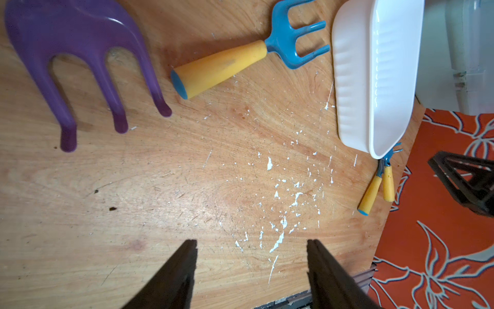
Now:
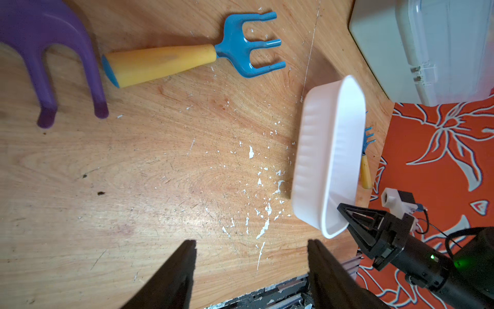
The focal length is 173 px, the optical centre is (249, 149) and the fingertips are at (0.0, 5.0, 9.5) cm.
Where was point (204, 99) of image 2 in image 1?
[223, 108]
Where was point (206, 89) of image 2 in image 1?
[226, 97]
